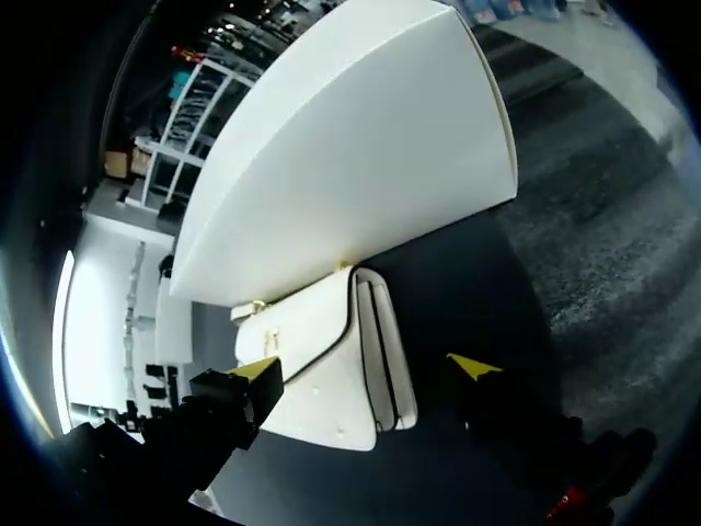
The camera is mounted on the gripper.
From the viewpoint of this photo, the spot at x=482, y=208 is 15.9 cm away.
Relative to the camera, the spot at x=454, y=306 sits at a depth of 16.5 cm.
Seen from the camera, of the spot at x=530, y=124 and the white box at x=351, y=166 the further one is the spot at x=530, y=124.
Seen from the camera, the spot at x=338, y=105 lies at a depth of 7.6 cm.
